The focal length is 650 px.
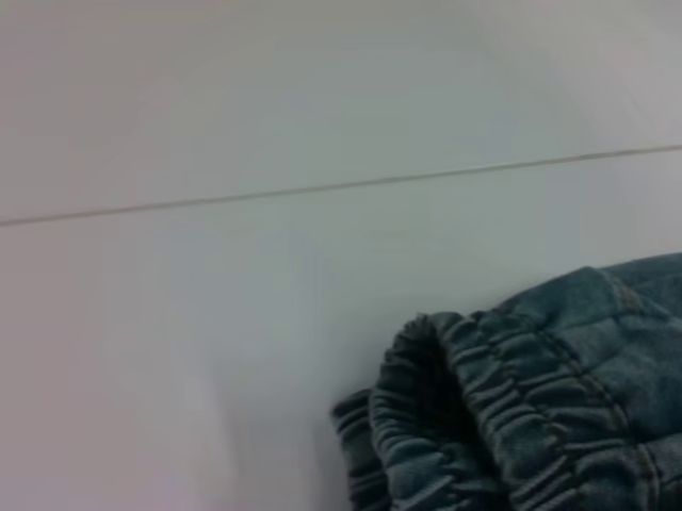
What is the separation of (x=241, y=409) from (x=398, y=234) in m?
0.13

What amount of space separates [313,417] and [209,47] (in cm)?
30.0

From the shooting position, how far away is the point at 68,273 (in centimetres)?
28.9

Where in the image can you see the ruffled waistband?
[480,416]

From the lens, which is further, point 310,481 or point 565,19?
point 565,19

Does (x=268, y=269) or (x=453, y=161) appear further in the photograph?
(x=453, y=161)

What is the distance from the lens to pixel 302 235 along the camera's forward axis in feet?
1.07

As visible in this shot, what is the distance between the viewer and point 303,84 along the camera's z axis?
434 mm

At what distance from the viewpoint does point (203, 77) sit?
0.42 m

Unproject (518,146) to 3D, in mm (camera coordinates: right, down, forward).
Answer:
(118, -71, 415)

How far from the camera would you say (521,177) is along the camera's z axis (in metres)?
0.39

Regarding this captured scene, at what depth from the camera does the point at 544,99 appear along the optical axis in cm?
46.6

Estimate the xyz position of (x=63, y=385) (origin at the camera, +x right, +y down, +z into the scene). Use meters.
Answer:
(-0.103, 0.049, 0.249)

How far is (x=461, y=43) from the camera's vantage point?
51.5cm

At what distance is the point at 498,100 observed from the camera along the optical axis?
17.92 inches

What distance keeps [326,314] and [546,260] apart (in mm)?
126

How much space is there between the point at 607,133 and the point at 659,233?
0.10m

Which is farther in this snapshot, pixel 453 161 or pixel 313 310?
pixel 453 161
